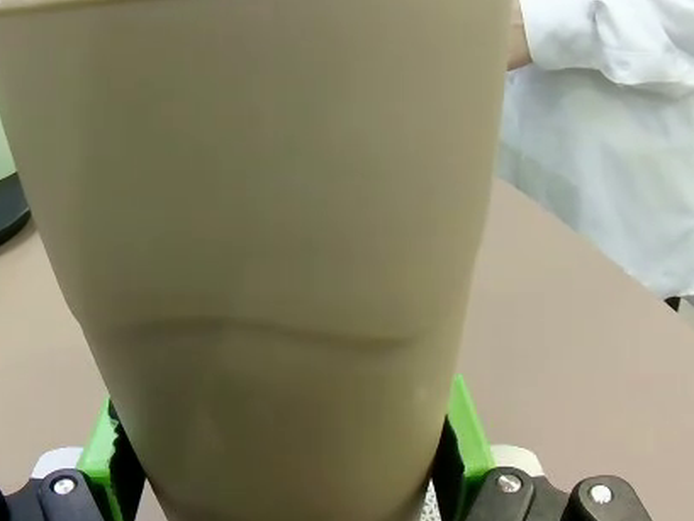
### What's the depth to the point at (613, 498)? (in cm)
9.0 cm

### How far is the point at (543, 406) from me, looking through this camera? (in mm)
219 mm

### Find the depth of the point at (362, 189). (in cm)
6.6 cm

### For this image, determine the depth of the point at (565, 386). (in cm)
22.6 cm

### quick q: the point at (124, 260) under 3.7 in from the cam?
yep

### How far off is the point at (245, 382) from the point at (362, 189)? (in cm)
3.2 cm

